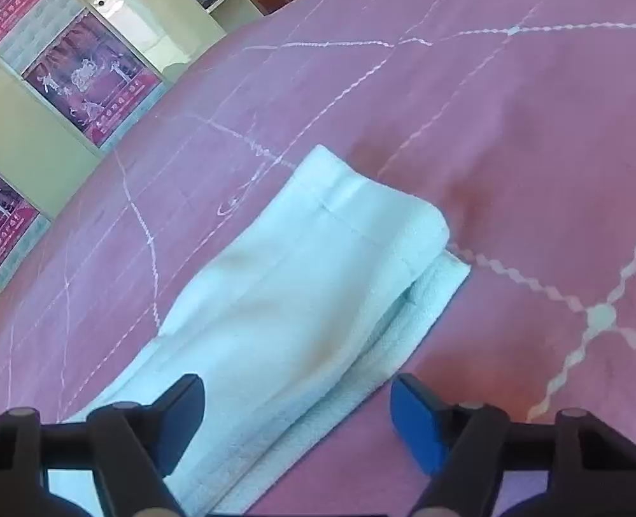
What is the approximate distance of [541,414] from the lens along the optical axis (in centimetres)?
12.0

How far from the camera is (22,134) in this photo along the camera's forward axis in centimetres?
165.0

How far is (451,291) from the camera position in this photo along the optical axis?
0.555 ft

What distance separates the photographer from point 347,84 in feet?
1.233

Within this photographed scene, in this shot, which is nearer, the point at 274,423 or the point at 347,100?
the point at 274,423

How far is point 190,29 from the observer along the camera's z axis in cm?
185.5

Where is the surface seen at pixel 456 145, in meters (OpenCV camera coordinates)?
(0.068, -0.056, 0.220)

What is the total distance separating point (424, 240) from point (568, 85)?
112mm

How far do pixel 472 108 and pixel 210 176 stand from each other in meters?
0.299

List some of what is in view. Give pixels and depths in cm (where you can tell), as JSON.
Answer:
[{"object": "pink bed cover", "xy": [597, 127], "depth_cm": 16.7}, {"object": "white pants", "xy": [310, 279]}]

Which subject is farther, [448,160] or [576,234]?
[448,160]

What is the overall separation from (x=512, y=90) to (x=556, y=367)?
15.4 centimetres

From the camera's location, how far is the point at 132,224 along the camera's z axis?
0.550 metres

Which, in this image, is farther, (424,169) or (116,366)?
(116,366)

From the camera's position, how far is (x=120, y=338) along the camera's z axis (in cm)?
36.3

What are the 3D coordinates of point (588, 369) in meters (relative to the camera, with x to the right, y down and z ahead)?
(0.079, 0.031, 0.118)

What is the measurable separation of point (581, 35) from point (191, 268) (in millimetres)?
307

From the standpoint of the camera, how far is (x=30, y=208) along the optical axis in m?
1.753
